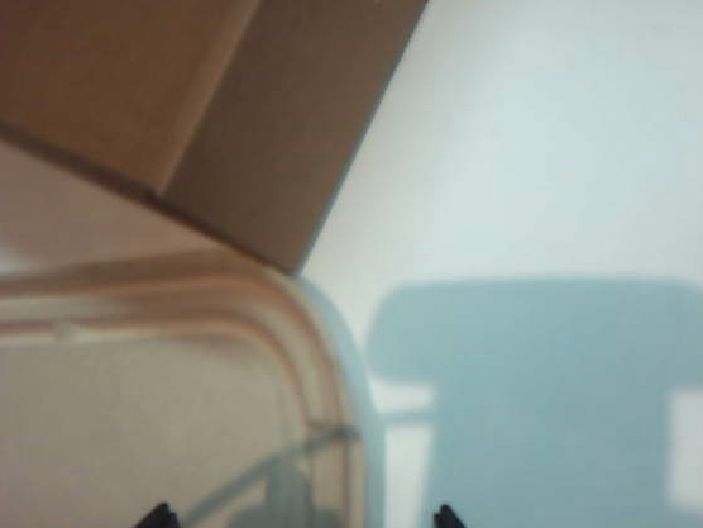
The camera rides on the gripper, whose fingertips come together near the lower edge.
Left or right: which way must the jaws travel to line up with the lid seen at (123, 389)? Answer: left
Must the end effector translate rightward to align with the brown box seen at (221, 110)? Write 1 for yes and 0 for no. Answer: 0
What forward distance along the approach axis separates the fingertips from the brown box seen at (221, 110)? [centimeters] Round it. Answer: 5 centimeters
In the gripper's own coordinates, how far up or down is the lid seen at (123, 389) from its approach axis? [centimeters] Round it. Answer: 3 centimeters down
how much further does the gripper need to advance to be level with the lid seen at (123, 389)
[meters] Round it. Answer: 0.07 meters
